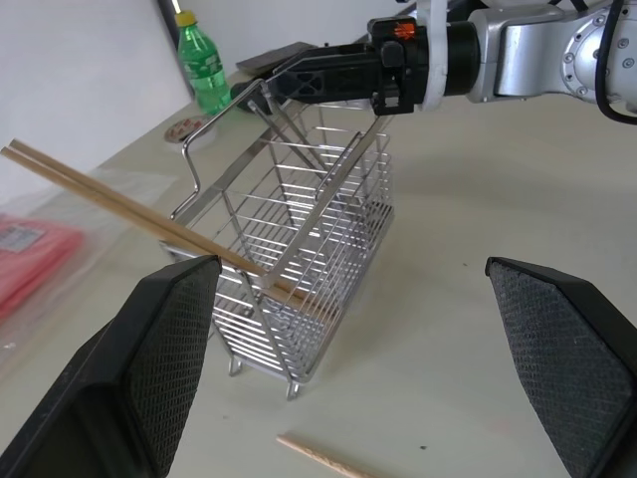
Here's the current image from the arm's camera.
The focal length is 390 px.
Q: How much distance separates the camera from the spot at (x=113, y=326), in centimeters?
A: It's about 6.5 centimeters away.
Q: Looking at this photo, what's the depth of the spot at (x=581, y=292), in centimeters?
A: Estimated at 7.3 centimeters.
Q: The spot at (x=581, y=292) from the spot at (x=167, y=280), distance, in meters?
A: Best guess: 0.078 meters.
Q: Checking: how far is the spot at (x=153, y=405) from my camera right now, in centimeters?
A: The camera is 6.5 centimeters from the spot at (x=153, y=405).
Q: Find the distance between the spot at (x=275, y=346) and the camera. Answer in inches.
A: Estimated at 9.8 inches.
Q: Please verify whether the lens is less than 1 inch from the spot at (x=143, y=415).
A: No.
